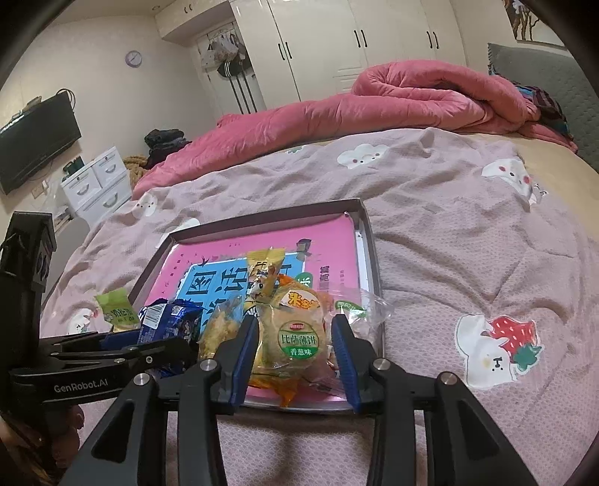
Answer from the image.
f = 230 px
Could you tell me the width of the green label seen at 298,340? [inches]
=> Around 1in across.
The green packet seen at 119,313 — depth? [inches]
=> Maybe 7in.
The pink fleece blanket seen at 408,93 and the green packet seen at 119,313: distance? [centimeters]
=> About 96cm apart.
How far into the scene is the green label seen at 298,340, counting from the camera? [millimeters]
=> Roughly 130mm.
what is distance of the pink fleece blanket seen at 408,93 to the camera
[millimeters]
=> Estimated at 579mm.
